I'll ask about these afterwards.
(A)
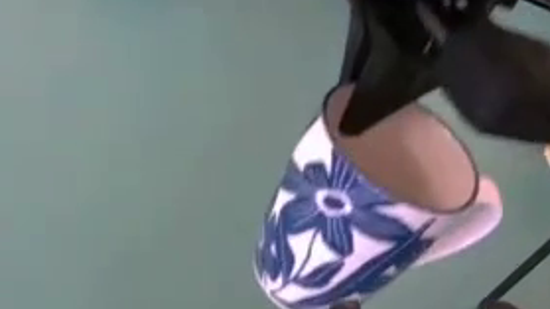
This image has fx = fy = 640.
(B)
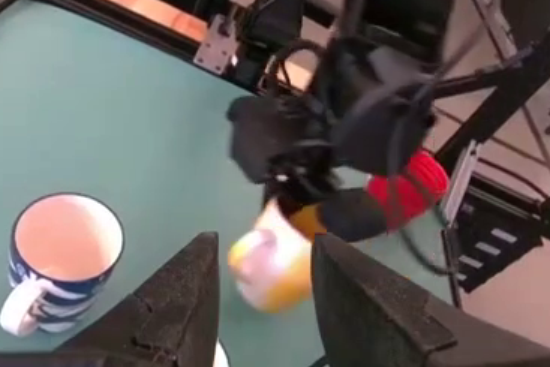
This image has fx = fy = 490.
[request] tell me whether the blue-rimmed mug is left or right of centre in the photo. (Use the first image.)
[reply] right
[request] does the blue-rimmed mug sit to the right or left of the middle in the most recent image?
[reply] left
